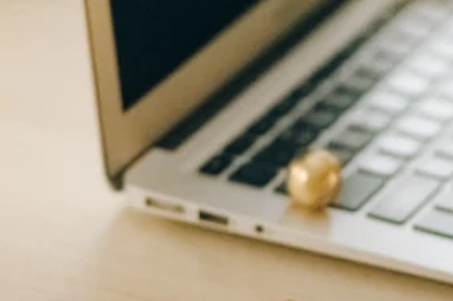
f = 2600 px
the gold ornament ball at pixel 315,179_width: 2 centimetres.
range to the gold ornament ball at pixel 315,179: 95 centimetres.
